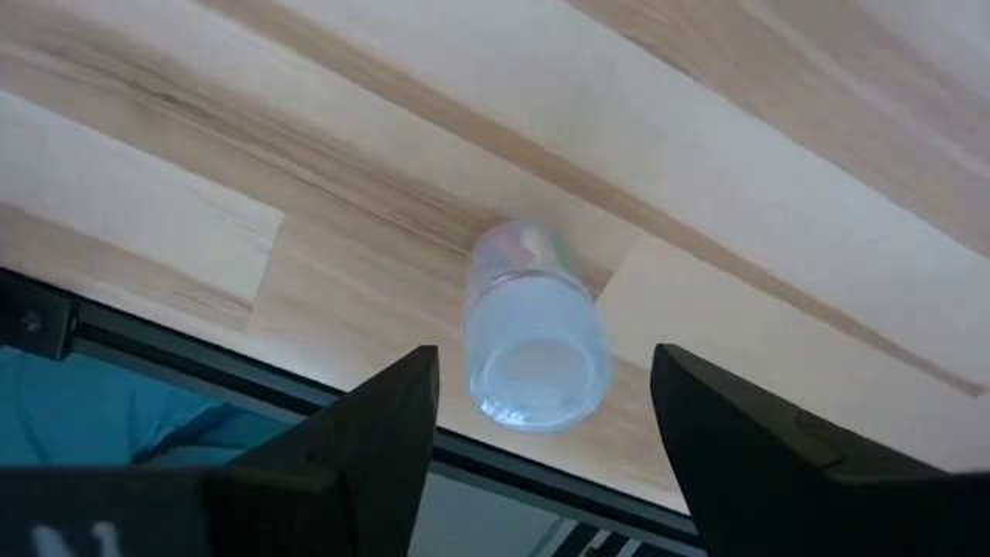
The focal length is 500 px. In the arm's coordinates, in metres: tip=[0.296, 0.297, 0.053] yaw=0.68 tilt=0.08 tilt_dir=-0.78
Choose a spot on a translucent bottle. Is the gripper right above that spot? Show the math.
Translucent bottle: at (535, 348)
Where the gripper would land: (546, 354)
Gap right in the picture ≈ -0.003 m
Gap up in the picture ≈ 0.001 m
Picture right, in the arm's axes = (cos(yaw), sin(yaw)) = (cos(0.68), sin(0.68)) = (0.778, 0.629)
Picture up, in the arm's axes = (-sin(yaw), cos(yaw)) = (-0.629, 0.778)
Move = gap right * picture right + gap up * picture up = -0.003 * (0.778, 0.629) + 0.001 * (-0.629, 0.778) = (-0.003, -0.001) m
New position = tip + move = (0.296, 0.297) + (-0.003, -0.001) = (0.293, 0.296) m
Distance to move = sqrt((-0.003)^2 + (-0.001)^2) = 0.003 m
Lined up (within 0.02 m)? 0.003 < 0.02, so yes
